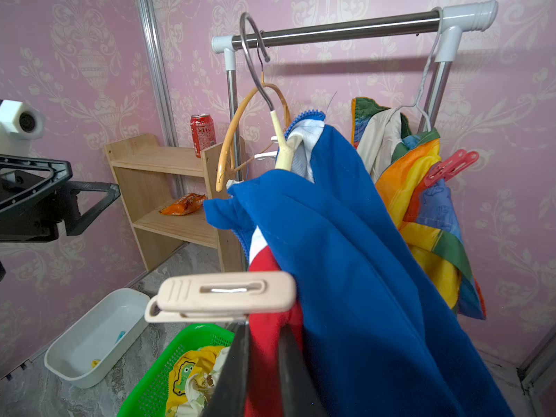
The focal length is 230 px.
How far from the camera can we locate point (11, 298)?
1.928 ft

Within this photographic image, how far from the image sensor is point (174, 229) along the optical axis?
0.77 meters

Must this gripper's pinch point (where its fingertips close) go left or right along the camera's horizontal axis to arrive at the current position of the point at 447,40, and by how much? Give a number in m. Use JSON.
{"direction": "right", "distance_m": 0.223}

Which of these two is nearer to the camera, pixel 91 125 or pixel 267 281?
pixel 267 281

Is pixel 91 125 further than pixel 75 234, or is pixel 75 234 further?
pixel 91 125

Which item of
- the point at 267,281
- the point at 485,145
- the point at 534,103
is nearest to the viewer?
the point at 267,281

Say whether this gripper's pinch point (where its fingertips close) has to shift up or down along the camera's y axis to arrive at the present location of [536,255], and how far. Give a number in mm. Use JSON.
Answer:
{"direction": "down", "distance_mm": 45}

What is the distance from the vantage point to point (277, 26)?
58.9 cm

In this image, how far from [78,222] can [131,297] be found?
1.955 ft

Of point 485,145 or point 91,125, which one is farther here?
point 91,125

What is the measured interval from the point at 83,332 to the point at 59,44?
0.74 metres

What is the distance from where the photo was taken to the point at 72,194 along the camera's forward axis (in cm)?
26.8

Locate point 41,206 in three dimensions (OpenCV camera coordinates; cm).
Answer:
(-26.3, -0.1, 23.9)

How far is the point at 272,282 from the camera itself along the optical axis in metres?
0.09

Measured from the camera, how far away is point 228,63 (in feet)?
1.53

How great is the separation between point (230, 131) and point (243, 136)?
0.43 meters

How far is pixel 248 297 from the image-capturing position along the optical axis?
3.43 inches

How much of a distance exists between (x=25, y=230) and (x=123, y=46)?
0.74m

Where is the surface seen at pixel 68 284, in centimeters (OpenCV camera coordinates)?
(-67.6, 22.9, 70.7)

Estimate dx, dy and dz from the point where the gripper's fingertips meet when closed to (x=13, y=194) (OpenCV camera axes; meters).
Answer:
(-0.252, -0.061, 0.112)

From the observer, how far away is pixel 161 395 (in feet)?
1.63

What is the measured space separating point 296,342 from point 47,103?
0.84 m

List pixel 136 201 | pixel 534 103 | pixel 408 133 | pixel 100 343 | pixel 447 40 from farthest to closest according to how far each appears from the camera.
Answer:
pixel 136 201
pixel 100 343
pixel 534 103
pixel 408 133
pixel 447 40

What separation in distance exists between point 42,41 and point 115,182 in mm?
374

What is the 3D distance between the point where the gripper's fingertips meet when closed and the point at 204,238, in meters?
0.67

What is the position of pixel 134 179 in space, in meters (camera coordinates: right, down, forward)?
(-0.516, -0.097, 0.797)

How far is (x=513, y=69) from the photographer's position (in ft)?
1.46
